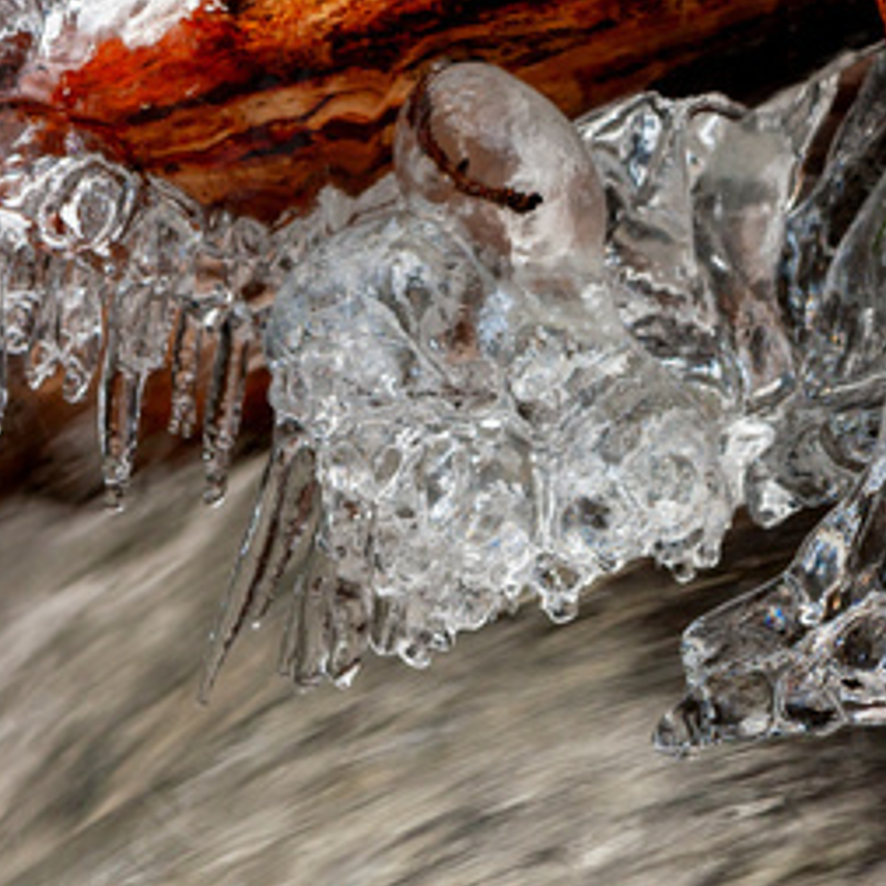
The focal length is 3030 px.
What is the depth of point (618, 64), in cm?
75.0
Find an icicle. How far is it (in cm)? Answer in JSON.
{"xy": [267, 548], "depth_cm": 75.4}
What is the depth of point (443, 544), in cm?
71.0
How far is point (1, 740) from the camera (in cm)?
82.7
